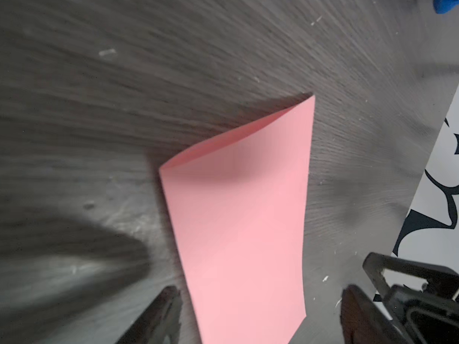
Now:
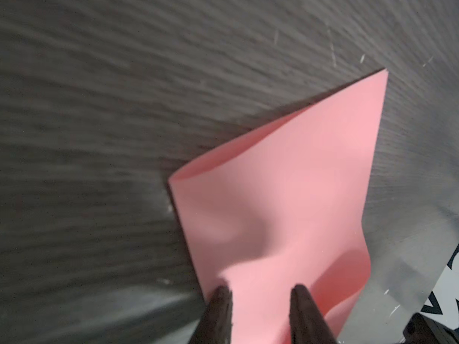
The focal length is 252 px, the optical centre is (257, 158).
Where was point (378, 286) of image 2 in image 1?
[318, 277]
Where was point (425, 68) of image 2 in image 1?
[317, 32]
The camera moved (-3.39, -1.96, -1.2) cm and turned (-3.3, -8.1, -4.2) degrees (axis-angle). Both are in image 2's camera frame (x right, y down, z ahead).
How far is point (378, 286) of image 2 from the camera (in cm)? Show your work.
Match in image 1: (318, 277)
Lens distortion: small, but non-square pixels can throw off triangulation
Estimated depth ≈ 24.3 cm
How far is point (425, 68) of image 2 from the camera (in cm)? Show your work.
Match in image 1: (317, 32)
Lens distortion: small, but non-square pixels can throw off triangulation
Estimated depth ≈ 12.8 cm
